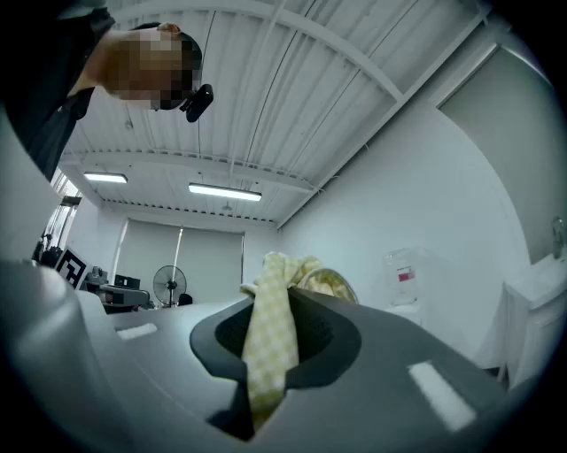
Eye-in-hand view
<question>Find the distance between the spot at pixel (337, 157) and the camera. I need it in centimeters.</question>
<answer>173.2 centimeters</answer>
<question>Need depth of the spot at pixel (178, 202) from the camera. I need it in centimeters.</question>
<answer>258.7 centimeters</answer>
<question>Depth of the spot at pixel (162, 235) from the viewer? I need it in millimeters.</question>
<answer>2749 millimeters</answer>
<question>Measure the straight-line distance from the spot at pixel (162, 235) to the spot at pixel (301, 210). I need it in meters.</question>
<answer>3.552 meters</answer>
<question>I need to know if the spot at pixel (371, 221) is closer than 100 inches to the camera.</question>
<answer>yes</answer>
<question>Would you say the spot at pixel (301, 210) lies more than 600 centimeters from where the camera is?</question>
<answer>no</answer>
